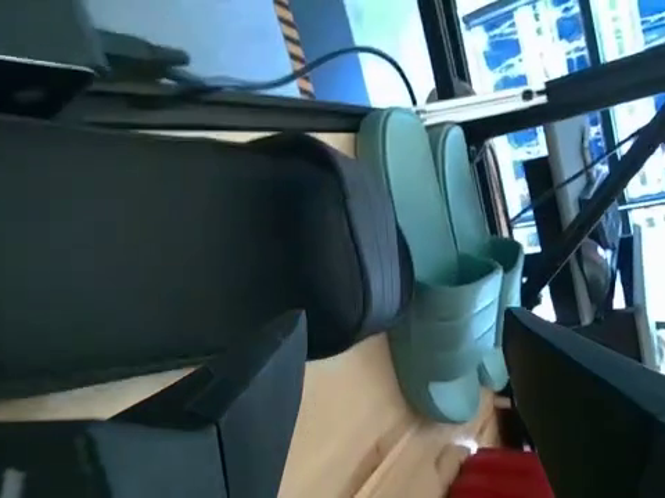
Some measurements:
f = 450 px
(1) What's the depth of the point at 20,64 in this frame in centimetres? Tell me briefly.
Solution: Estimated at 11.2 cm.
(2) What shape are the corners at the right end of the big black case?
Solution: Rounded
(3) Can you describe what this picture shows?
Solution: A tilted view of a pair of green slide sandals beside a black case on a light wooden surface, with dark gripper fingers at the bottom and bright windows in the background.
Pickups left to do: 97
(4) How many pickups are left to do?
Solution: 97 pickups
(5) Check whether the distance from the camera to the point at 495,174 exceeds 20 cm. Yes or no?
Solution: Yes
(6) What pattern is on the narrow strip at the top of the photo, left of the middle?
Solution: Diagonal dark and tan stripes
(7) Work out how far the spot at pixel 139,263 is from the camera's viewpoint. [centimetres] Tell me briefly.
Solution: It's 15.5 cm away.
